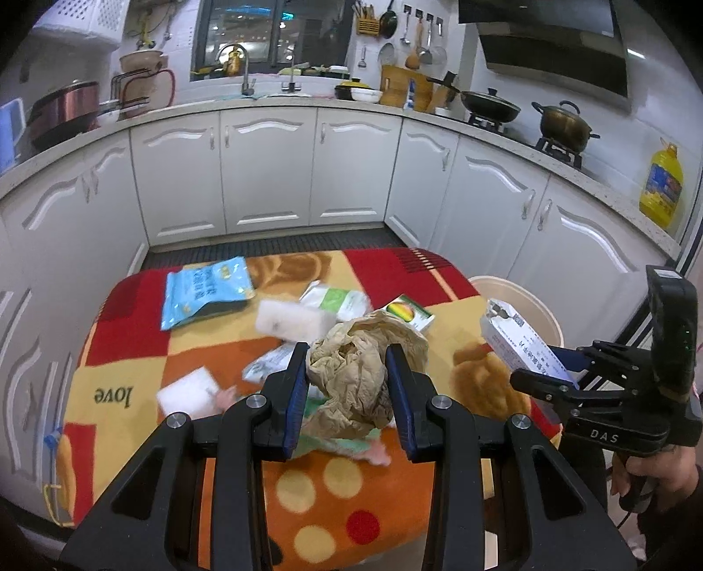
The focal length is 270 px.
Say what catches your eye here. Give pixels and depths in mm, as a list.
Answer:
- cream bin (527, 299): 539 mm
- colourful blanket (132, 351): 236 mm
- green-and-white carton (408, 311): 302 mm
- blue packet (201, 294): 273 mm

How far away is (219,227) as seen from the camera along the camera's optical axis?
127.1 centimetres

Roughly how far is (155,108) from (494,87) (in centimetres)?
205.4

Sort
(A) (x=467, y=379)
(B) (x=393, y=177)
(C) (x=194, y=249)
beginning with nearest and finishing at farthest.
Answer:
(A) (x=467, y=379), (C) (x=194, y=249), (B) (x=393, y=177)

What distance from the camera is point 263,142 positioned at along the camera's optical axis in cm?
107.8

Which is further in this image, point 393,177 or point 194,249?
point 393,177

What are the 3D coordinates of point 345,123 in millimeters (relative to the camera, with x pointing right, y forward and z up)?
(-12, 1149, 803)

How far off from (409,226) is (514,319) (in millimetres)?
1252

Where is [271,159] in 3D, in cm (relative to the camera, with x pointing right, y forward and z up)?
(-36.4, 114.9, 60.8)

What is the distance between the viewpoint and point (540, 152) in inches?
22.77

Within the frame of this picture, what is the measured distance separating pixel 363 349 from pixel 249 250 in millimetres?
1315

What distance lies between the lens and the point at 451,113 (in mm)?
1305

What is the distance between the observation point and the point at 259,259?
399 mm

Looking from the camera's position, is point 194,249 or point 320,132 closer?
point 320,132

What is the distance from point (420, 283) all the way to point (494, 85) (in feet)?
5.255

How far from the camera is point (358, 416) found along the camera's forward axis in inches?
4.11

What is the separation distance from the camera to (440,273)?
423mm

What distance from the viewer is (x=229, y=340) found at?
0.905 ft
